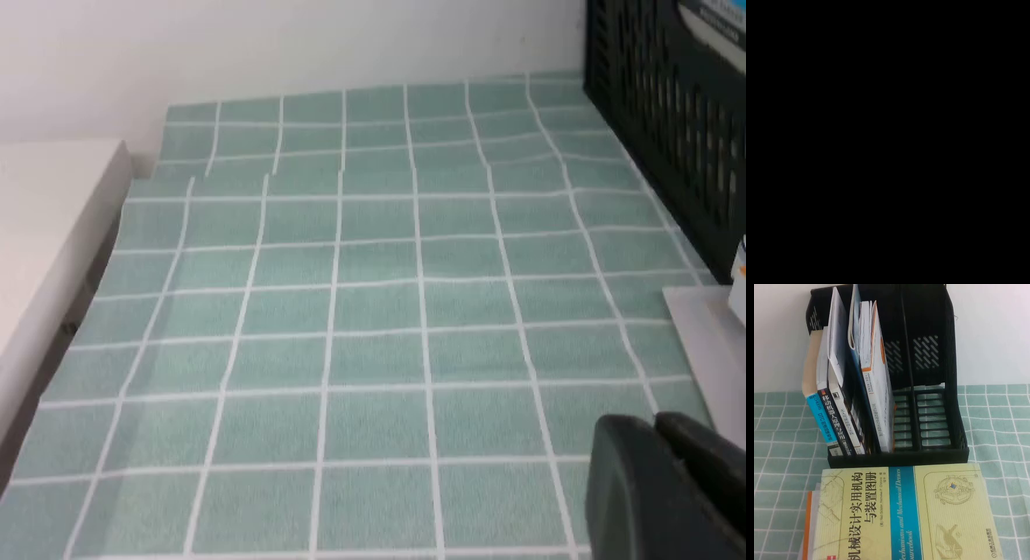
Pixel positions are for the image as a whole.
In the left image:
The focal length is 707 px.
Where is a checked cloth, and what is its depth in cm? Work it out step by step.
Location: (373, 328)
Opposite edges: (86, 316), (668, 316)
Apparent size = 668 - 86 = 582 px
Physical size ≈ 30.7 cm
Distance = focal length * physical size / apparent size = 707 * 30.7 / 582 = 37.3 cm
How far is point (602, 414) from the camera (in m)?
0.316
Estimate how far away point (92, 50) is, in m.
0.549
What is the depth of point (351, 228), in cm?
43.9
